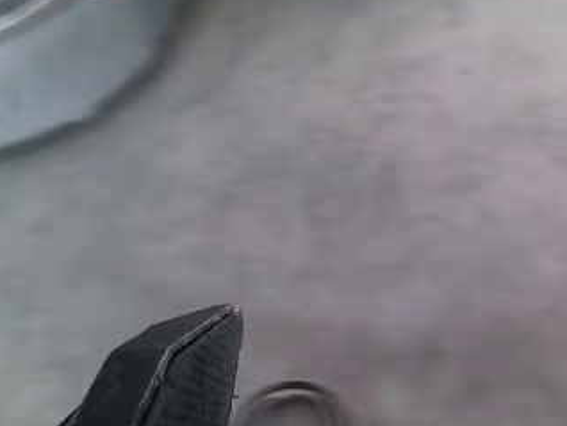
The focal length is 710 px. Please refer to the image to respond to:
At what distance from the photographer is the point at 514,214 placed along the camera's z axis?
13.1 cm

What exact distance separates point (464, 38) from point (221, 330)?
0.345 ft

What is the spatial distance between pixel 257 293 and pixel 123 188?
4.6cm

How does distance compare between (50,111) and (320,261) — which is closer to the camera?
(320,261)

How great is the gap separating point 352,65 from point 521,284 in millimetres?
74

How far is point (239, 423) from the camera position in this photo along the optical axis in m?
0.119

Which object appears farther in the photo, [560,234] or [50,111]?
[50,111]

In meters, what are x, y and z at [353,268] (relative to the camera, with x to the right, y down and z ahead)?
(0.014, 0.010, 0.132)

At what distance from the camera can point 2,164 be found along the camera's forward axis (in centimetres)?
18.1

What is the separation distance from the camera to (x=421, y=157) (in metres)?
0.146

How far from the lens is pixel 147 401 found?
0.234 ft

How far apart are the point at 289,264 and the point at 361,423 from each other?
37 mm

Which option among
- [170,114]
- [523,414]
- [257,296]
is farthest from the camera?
[170,114]

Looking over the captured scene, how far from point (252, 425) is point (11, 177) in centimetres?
9.1

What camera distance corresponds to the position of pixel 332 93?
0.165 m

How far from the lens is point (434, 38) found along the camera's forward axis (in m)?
0.170

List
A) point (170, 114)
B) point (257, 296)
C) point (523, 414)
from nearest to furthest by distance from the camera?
1. point (523, 414)
2. point (257, 296)
3. point (170, 114)

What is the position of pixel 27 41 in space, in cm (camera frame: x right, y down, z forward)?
(-6.0, -4.1, 18.1)

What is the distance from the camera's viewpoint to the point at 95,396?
0.239 ft

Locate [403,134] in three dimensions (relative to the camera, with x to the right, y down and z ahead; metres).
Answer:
(0.026, -0.017, 0.152)

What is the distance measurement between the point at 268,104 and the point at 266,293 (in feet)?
0.175

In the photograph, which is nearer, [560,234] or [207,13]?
[560,234]

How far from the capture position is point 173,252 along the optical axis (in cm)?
14.6
